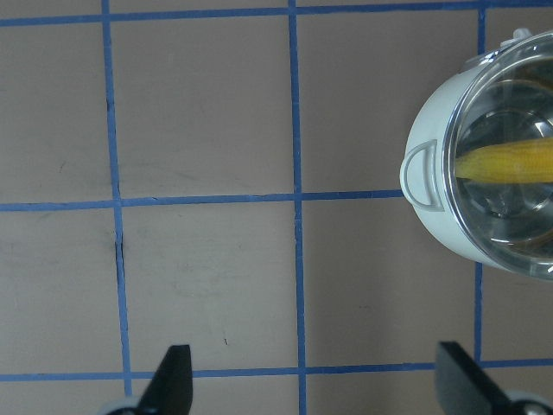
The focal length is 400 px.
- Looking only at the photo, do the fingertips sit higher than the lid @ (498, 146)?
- No.
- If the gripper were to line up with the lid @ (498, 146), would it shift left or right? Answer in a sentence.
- Relative to the gripper, the lid @ (498, 146) is on the right.
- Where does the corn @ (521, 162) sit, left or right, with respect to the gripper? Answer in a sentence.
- In this image, the corn @ (521, 162) sits on the gripper's right.
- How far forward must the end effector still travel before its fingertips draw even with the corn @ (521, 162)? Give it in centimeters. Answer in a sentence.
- The approach-axis offset between the TCP and the corn @ (521, 162) is 28.4 centimeters.
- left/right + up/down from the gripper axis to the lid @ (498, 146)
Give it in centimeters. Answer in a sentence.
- To line the gripper up with the lid @ (498, 146) in its own frame, it should move 23.2 centimeters to the right and 9.6 centimeters up.
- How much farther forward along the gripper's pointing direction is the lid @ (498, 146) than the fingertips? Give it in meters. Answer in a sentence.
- Depth-wise, along the approach, the lid @ (498, 146) lies in front of the fingers by 0.296 meters.
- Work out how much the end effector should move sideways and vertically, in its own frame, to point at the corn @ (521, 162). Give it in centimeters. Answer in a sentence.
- The sideways and vertical offset from the gripper's axis to the corn @ (521, 162) is 25.2 centimeters to the right and 7.9 centimeters up.
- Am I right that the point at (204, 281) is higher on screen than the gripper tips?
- Yes.
